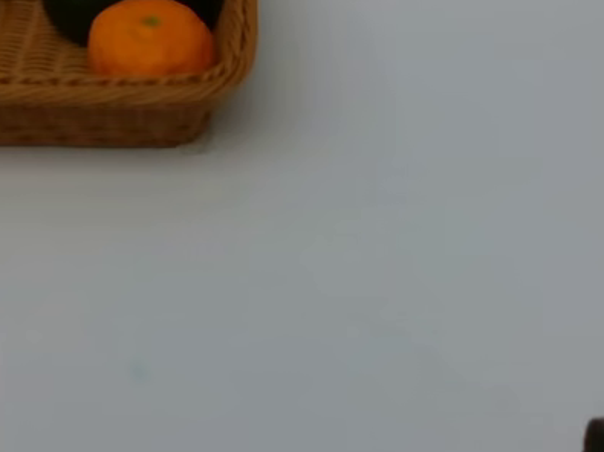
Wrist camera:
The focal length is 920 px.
[INFO] the spot at (167, 127) z-depth: 529 millimetres.
[INFO] the spot at (424, 258) z-depth: 494 millimetres.
[INFO] the spot at (51, 229) z-depth: 507 millimetres.
[INFO] the spot at (340, 290) z-depth: 478 millimetres.
[INFO] the spot at (603, 260) z-depth: 495 millimetres.
[INFO] the spot at (34, 107) z-depth: 506 millimetres.
[INFO] 3D dist the spot at (424, 258) to the spot at (340, 290): 51 millimetres.
